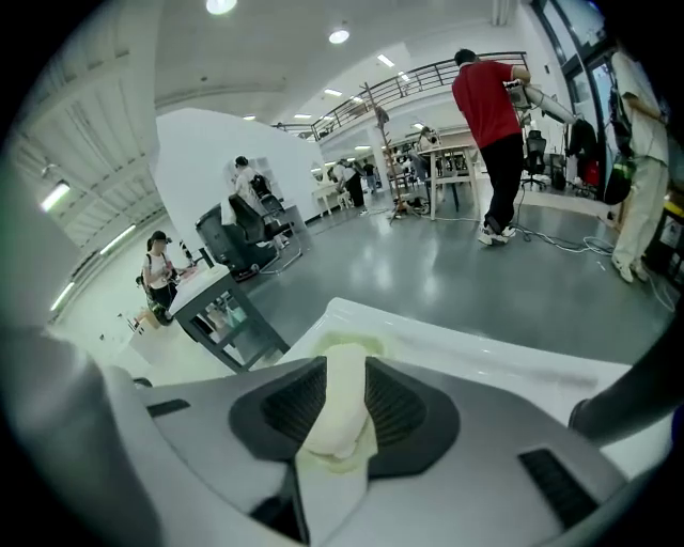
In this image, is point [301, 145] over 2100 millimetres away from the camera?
Yes
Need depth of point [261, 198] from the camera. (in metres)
~2.228 metres
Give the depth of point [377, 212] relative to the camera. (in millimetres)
~2948 millimetres
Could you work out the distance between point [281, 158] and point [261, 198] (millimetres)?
~1919 millimetres
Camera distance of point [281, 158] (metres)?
~3.250 metres
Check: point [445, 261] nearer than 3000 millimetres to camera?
Yes
